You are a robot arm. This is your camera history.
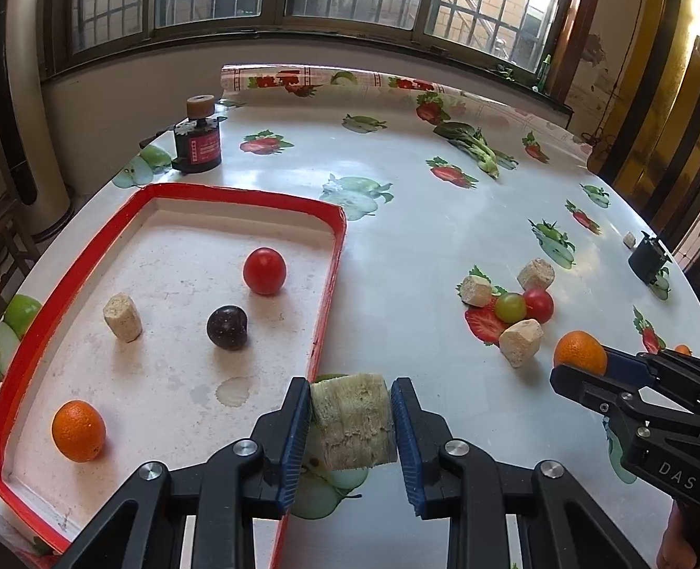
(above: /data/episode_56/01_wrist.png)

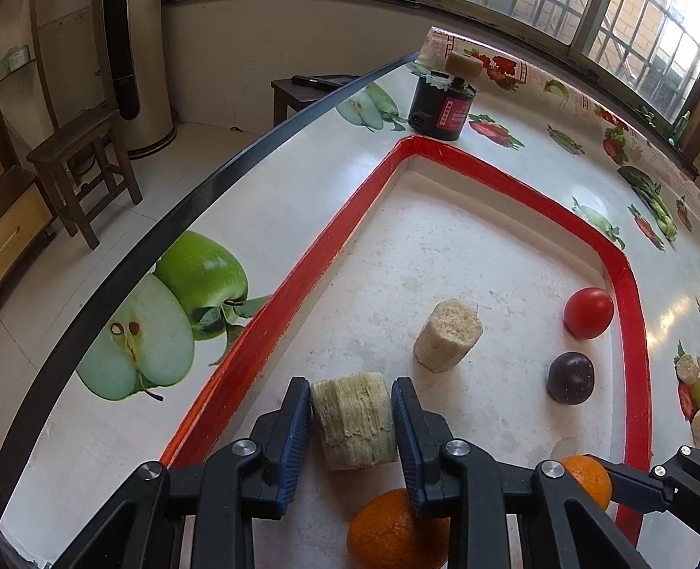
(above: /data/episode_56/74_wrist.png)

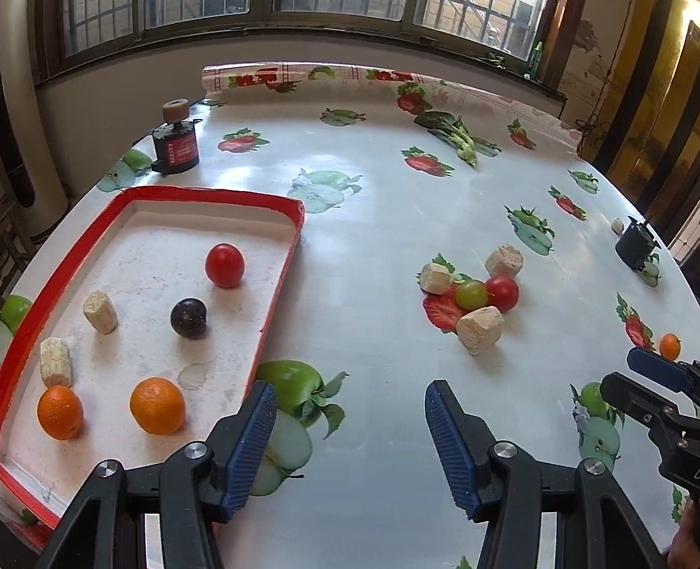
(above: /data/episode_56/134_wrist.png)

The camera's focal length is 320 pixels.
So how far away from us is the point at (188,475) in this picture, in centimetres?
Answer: Around 6.2 cm.
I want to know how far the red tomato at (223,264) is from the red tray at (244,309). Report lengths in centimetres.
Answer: Around 3.7 cm.
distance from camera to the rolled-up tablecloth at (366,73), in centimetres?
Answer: Around 49.5 cm.
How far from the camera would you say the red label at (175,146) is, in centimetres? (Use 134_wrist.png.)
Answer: Around 32.7 cm.
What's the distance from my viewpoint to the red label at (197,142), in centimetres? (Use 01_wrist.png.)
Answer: Around 31.8 cm.
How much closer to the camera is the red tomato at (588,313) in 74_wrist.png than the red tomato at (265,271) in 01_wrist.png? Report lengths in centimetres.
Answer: 6.3 cm.
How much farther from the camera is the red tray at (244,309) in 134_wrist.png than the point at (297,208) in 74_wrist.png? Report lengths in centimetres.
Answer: 4.7 cm.
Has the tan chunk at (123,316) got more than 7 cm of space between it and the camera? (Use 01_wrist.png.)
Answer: Yes.
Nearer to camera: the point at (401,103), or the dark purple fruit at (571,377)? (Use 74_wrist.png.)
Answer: The dark purple fruit at (571,377).
